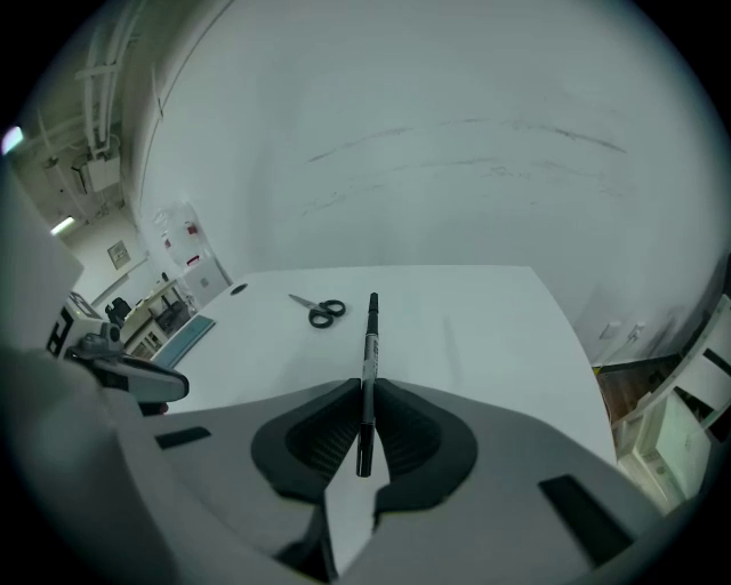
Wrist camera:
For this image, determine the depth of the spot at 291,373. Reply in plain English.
That's 207mm.
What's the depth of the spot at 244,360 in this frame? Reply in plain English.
Somewhere near 238mm.
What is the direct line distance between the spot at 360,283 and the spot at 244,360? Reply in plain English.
Approximately 254mm.
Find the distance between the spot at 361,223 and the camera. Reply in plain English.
It's roughly 548mm from the lens.
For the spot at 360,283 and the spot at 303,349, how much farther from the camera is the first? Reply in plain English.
The gap is 114mm.
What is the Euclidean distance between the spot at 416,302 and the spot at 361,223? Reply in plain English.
384mm or so.
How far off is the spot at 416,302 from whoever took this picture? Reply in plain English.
It's about 269mm away.
